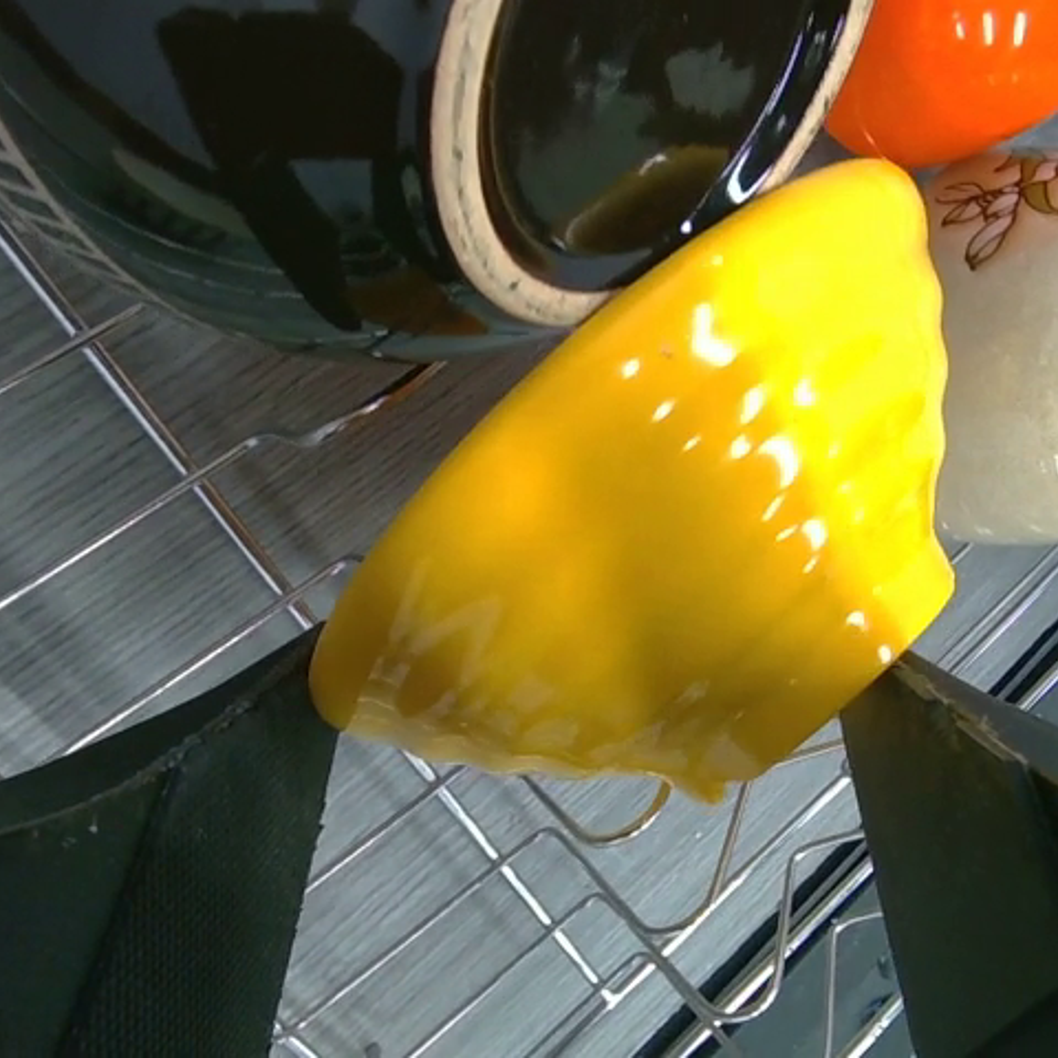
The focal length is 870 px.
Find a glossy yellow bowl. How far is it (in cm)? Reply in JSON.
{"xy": [673, 552], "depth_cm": 9.4}
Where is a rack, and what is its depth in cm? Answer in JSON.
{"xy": [481, 909], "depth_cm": 25.1}
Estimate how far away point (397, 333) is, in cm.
8.6
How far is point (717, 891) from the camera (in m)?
0.294
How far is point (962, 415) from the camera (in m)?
0.217
